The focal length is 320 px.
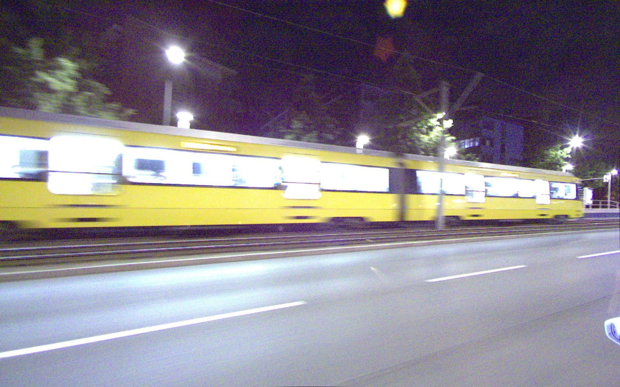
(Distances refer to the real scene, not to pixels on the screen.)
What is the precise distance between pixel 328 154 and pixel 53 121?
939cm

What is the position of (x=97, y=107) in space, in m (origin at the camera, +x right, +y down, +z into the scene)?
(-17.24, -6.82, 25.47)

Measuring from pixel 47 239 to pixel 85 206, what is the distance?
4.81ft

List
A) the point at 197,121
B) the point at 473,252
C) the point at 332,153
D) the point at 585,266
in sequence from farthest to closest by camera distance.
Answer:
1. the point at 197,121
2. the point at 332,153
3. the point at 473,252
4. the point at 585,266

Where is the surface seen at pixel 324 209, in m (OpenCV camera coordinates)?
(0.52, 0.56, 13.55)

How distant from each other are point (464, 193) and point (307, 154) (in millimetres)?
10101

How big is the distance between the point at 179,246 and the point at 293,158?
5.63 m

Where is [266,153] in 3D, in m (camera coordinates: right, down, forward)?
(-1.77, -1.57, 12.37)

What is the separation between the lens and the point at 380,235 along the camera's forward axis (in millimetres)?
11158

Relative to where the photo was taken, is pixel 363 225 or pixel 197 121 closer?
pixel 363 225

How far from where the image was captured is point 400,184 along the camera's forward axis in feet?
52.6

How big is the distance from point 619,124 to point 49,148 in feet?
108

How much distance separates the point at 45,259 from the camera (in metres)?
6.71

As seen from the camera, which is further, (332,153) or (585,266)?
(332,153)

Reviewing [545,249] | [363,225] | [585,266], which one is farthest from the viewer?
[363,225]

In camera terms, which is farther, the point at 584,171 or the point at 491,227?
the point at 584,171

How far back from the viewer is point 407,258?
762 centimetres

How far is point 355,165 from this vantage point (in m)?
17.1

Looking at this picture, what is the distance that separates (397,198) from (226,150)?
8536 mm

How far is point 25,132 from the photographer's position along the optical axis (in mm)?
8939

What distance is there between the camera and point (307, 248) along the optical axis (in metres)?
8.04

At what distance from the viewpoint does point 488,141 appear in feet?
218

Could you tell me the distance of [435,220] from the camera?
16.3m
